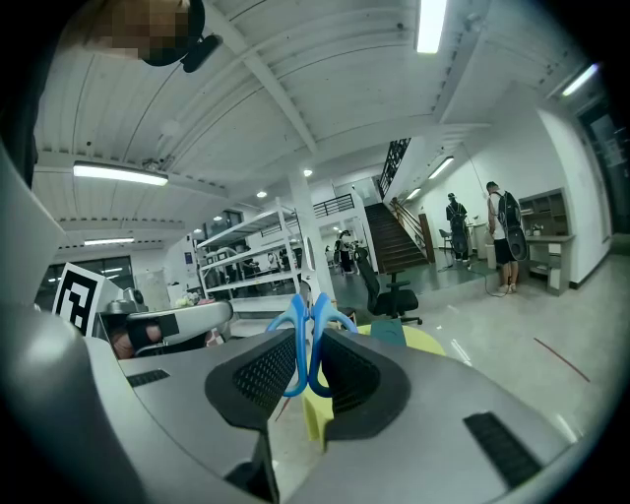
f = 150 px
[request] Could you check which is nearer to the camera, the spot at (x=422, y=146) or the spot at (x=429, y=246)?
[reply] The spot at (x=422, y=146).
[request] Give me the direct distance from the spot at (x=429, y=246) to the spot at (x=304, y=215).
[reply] 3.11 m.
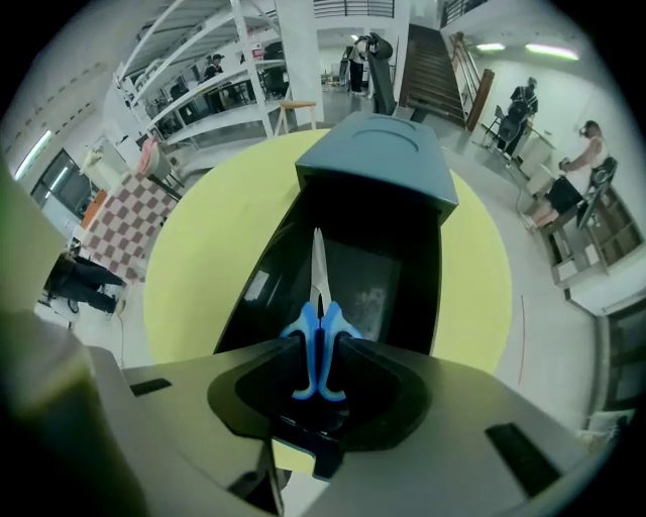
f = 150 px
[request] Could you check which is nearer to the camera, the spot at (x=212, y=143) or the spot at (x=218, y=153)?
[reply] The spot at (x=218, y=153).
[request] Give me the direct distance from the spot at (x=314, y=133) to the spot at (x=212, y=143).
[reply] 2.78 m.
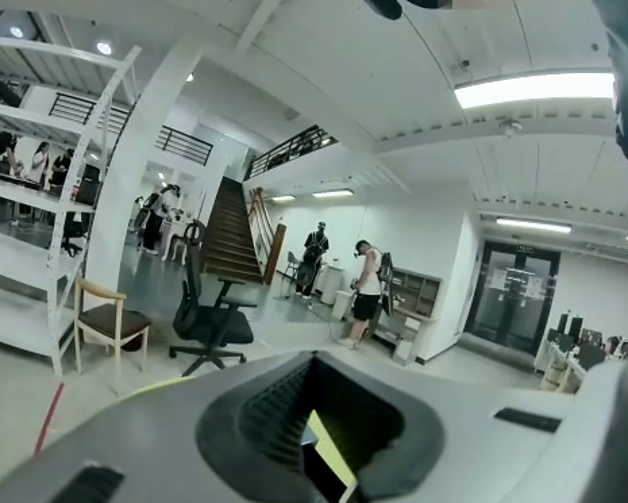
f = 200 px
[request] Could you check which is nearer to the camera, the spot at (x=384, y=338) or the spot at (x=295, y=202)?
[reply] The spot at (x=384, y=338).
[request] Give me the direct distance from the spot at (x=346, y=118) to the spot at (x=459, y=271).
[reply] 2.74 m.
